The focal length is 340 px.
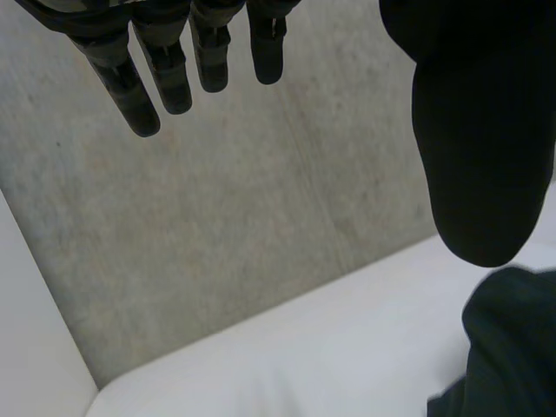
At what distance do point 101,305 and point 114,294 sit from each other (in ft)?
0.110

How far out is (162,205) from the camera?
0.688 metres

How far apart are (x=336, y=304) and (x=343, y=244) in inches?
6.36

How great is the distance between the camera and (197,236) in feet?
2.312

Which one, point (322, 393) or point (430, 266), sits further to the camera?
point (430, 266)

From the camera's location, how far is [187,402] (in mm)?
503

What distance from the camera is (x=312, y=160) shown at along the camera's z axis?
2.418ft

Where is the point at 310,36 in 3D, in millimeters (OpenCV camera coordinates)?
(67, -371, 717)

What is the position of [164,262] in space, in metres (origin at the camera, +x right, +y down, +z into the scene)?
(-0.234, 0.105, 0.697)

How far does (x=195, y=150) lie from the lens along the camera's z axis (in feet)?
2.269

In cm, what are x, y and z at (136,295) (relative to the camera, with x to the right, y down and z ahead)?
(-28.9, 17.2, 69.1)

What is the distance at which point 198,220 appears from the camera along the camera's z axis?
2.306 ft

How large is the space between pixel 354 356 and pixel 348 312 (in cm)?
13.1

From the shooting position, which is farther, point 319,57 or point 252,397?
point 319,57

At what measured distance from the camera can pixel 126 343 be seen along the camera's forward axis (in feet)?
2.277

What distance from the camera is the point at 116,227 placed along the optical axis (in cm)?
67.5

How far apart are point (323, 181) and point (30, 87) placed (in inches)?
23.44

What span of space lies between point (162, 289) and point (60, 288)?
7.66 inches

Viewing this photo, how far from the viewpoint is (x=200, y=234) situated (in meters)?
0.705

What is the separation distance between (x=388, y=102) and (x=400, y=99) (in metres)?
0.030

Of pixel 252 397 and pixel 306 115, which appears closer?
pixel 252 397
